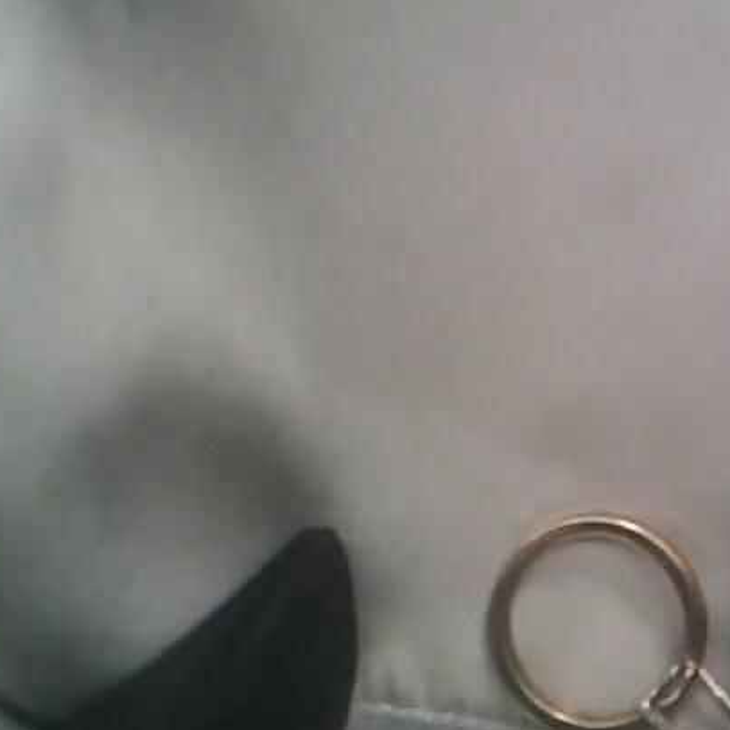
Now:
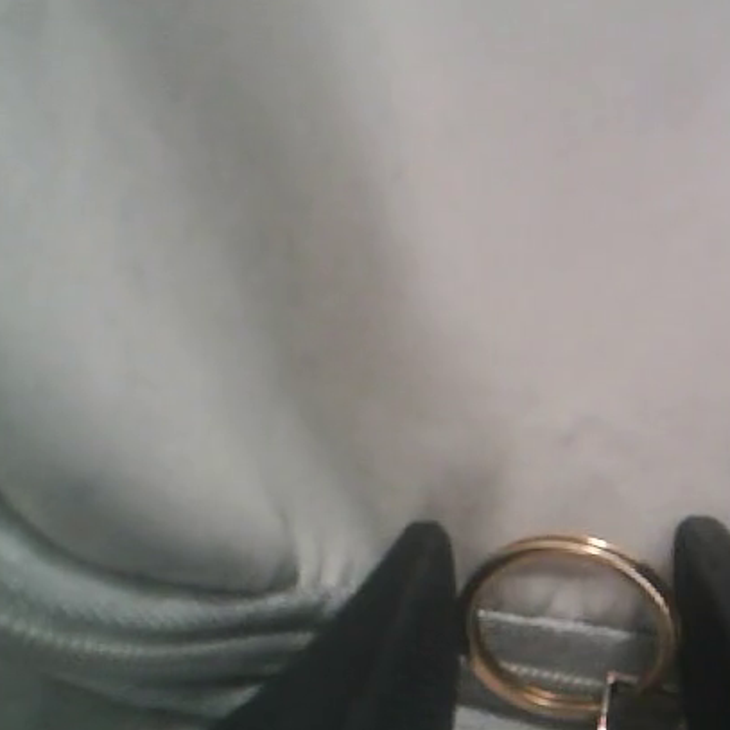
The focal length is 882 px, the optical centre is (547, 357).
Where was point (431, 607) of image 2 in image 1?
on the gripper
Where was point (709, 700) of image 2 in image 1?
on the gripper
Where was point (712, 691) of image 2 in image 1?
on the gripper
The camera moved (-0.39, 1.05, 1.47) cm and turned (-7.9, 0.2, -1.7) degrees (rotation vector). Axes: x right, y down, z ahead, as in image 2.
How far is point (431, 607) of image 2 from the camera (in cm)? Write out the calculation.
Same point in image 1: it moves with the camera, so can't triangulate
Estimated depth ≈ 9.4 cm
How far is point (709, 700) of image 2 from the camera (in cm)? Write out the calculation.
Same point in image 1: it moves with the camera, so can't triangulate
Estimated depth ≈ 7.5 cm
